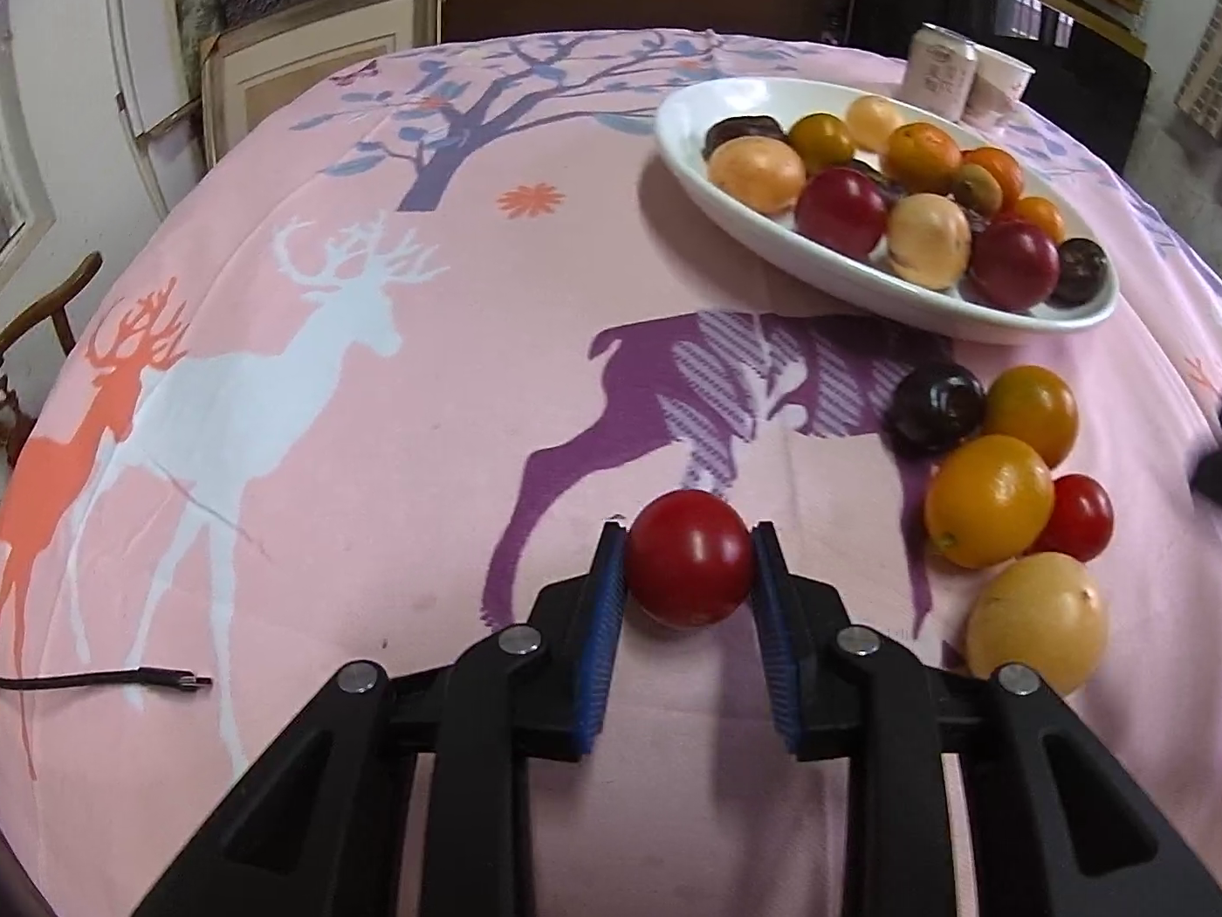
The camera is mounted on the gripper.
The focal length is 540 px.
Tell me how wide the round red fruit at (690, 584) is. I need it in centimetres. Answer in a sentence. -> In reality, the round red fruit at (690, 584) is 2.7 centimetres wide.
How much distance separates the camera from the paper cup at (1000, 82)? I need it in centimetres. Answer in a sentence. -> The paper cup at (1000, 82) appears at a camera distance of 37.9 centimetres.
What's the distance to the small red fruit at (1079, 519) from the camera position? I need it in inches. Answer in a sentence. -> The camera sees the small red fruit at (1079, 519) at a depth of 5.0 inches.
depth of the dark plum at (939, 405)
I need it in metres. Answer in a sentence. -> The camera sees the dark plum at (939, 405) at a depth of 0.152 metres.
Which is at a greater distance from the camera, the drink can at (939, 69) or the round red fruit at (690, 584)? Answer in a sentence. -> Between the drink can at (939, 69) and the round red fruit at (690, 584), the one lying at greater depth is the drink can.
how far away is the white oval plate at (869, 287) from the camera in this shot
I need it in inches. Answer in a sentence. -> The white oval plate at (869, 287) sits 6.5 inches from the camera.
